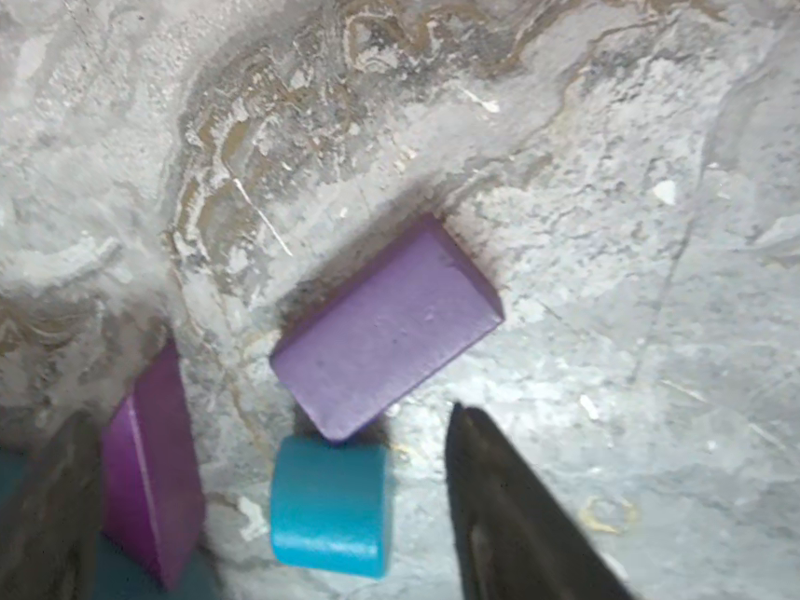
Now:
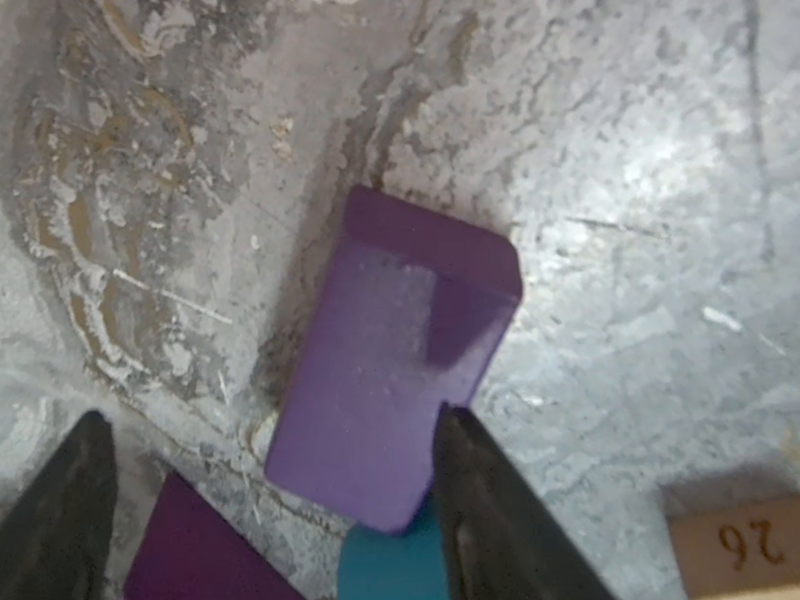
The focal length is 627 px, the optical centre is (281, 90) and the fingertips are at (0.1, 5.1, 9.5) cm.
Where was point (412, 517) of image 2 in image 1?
[347, 437]
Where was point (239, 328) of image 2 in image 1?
[294, 262]
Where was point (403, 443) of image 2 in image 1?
[371, 389]
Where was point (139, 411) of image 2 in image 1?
[179, 283]
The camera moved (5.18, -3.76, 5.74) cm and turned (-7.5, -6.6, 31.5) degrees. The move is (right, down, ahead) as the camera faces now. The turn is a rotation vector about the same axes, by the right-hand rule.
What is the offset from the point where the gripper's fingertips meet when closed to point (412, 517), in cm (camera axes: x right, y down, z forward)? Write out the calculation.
Match in image 1: (347, 437)
Lens distortion: small
Corrected for the turn = (347, 437) rotated by (7.5, 6.6, -31.5) degrees = (560, 249)
Disparity in y = 249 − 517 = -268 px
Pixels from centre = 249 − 90 = 159 px
Depth = (focal length × move down − pixels from centre × move ahead) / disparity = (627 × (-3.76) − 159 × 5.74) / (-268) = (-2357.52 − 912.66) / (-268) = -3270.18 / (-268) = 12.2 cm
Right of the camera ≈ 2.6 cm
Down from the camera ≈ 7.8 cm
From the fingertips = (right, down, depth) − fingertips = (2.6, 7.8, 12.2) − (0.1, 5.1, 9.5) = (2.5, 2.7, 2.7) cm
Is that point where the fingertips would close? no
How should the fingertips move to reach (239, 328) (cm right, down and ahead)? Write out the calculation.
Match in image 1: (294, 262)
Lens distortion: small
Corrected for the turn = (294, 262) rotated by (7.5, 6.6, -31.5) degrees = (428, 131)
Disparity in y = 131 − 328 = -197 px
Pixels from centre = 131 − 90 = 41 px
Depth = (focal length × move down − pixels from centre × move ahead) / disparity = (627 × (-3.76) − 41 × 5.74) / (-197) = (-2357.52 − 235.34) / (-197) = -2592.86 / (-197) = 13.2 cm
Right of the camera ≈ -0.9 cm
Down from the camera ≈ 4.7 cm
From the fingertips = (right, down, depth) − fingertips = (-0.9, 4.7, 13.2) − (0.1, 5.1, 9.5) = (-1.0, -0.4, 3.7) cm
Is that point where the fingertips would close? no
